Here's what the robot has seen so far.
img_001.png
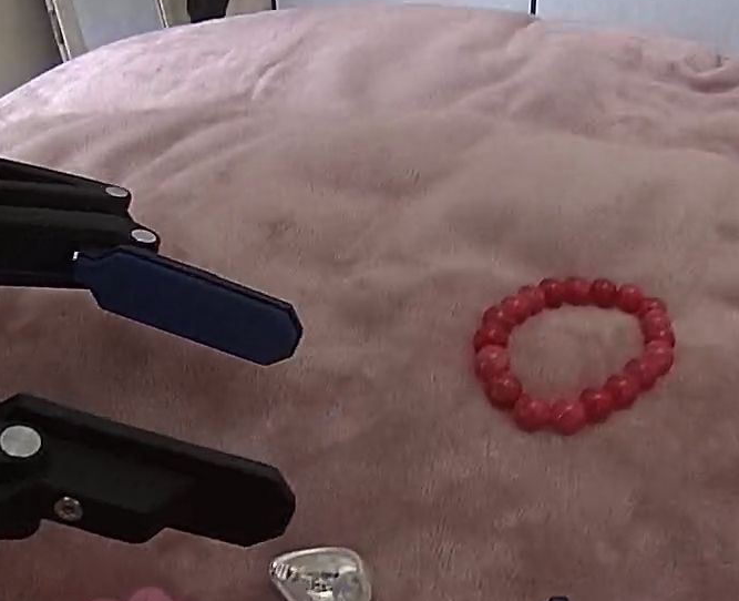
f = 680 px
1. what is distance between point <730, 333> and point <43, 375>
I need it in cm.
22.5 centimeters
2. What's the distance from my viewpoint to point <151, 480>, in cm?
11.0 centimeters
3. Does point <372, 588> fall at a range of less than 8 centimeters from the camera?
nope
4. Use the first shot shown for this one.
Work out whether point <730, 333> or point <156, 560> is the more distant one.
point <730, 333>
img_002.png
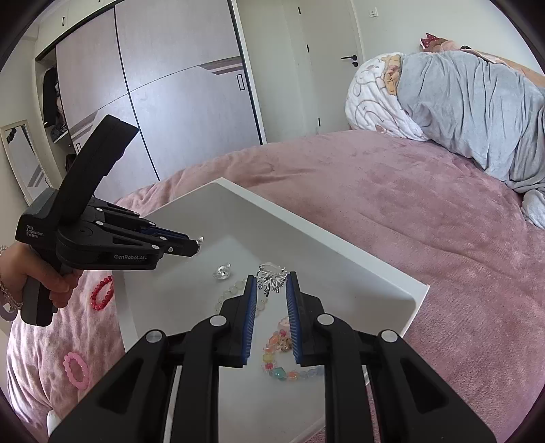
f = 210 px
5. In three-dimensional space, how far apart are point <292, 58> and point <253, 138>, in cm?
124.3 centimeters
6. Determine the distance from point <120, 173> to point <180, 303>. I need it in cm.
168.4 centimeters
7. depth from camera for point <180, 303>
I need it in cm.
24.8 centimeters
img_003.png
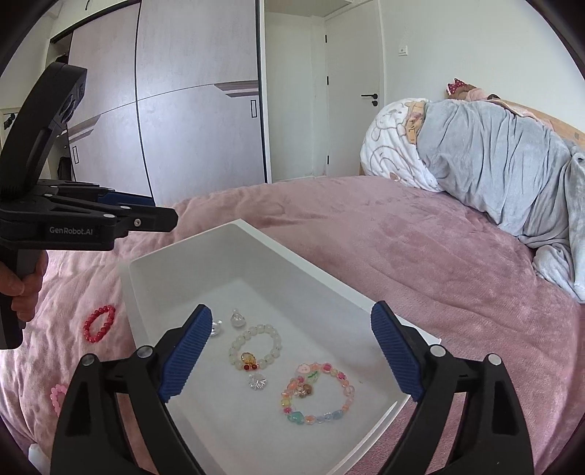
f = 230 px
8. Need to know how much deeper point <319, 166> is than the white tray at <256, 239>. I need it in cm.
229.8 centimeters
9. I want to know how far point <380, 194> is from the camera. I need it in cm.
64.0 centimeters
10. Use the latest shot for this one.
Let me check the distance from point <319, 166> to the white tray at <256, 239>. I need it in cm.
250.0 centimeters
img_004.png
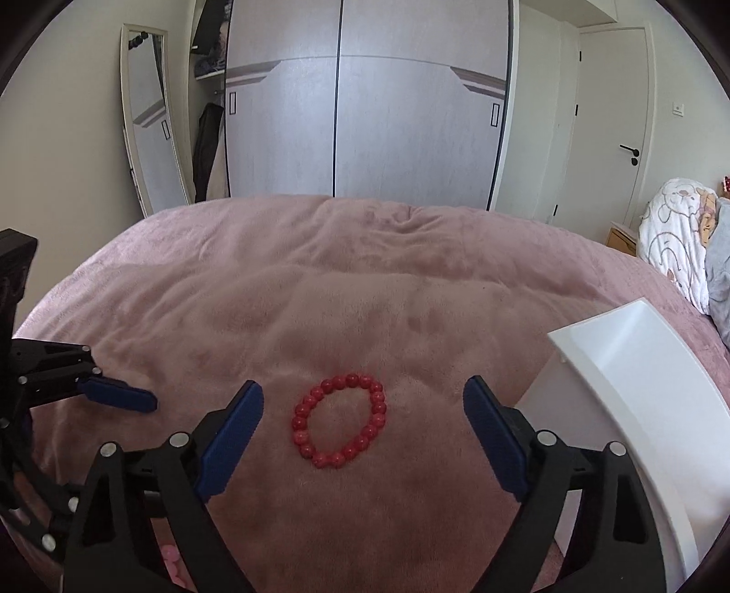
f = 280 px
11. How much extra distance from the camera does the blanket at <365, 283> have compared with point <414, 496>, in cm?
15.1 centimeters
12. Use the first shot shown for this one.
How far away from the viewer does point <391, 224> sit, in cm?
26.0 centimeters
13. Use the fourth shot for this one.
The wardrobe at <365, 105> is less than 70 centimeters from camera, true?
nope
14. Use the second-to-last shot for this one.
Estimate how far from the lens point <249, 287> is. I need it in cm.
33.2 centimeters
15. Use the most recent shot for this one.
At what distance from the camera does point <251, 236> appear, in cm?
34.5 centimeters
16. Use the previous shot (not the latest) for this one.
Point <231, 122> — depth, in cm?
143.9 centimeters
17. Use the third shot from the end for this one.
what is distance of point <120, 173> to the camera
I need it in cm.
136.5 centimeters
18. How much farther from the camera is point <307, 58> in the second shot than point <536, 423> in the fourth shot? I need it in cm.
169.4 centimeters
